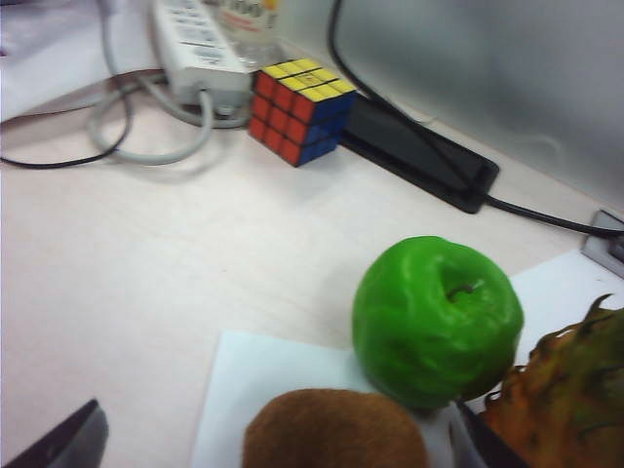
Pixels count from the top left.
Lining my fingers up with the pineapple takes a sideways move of 8.7 cm right.
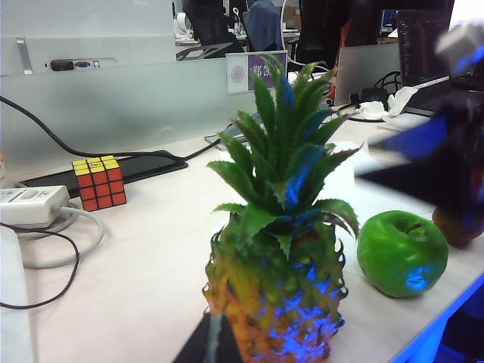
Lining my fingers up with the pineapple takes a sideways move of 2.4 cm right.
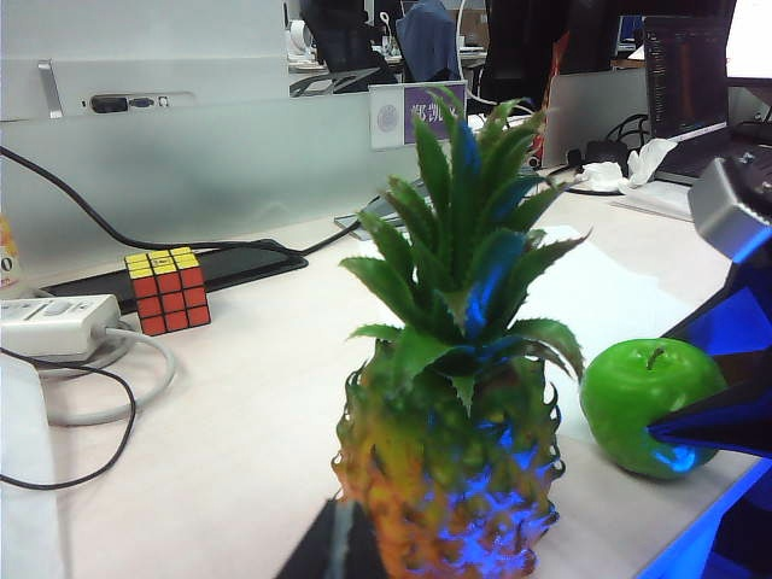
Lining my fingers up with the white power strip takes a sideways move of 25.4 cm left.
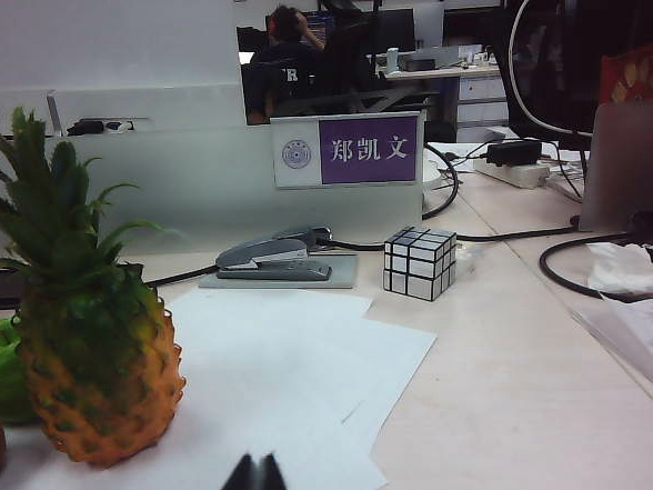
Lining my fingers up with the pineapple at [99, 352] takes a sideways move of 11.5 cm left.
